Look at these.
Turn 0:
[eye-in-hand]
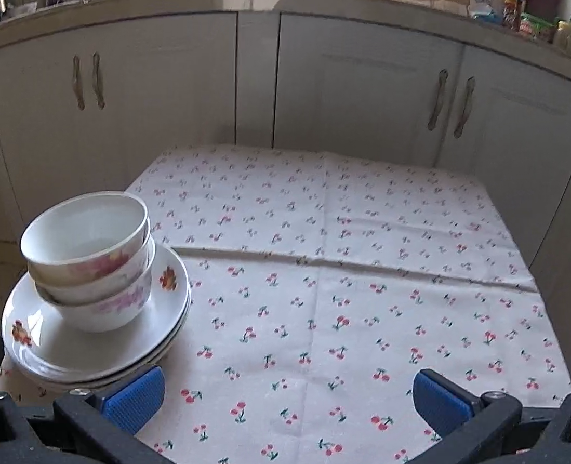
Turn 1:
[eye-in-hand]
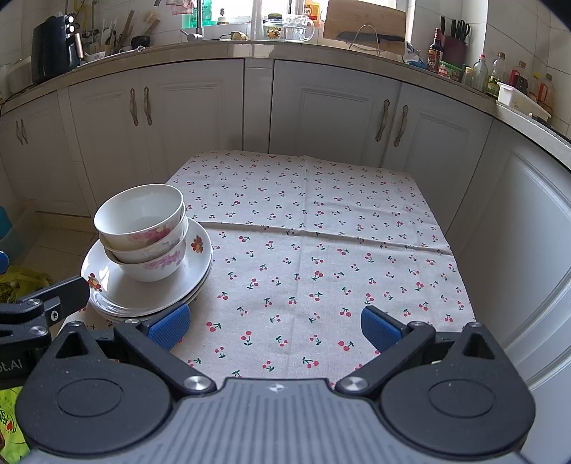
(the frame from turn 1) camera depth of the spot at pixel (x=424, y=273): 14.3 inches
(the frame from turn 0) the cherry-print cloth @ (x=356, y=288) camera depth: 15.5 inches
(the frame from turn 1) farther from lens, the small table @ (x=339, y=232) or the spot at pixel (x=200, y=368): the small table @ (x=339, y=232)
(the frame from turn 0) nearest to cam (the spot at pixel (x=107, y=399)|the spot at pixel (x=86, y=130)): the spot at pixel (x=107, y=399)
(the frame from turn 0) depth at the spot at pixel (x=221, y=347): 12.8 inches
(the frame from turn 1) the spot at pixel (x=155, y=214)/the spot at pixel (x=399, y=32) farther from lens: the spot at pixel (x=399, y=32)
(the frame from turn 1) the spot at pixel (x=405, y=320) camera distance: 11.9 inches
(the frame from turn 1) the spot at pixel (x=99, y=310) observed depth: 9.7 inches
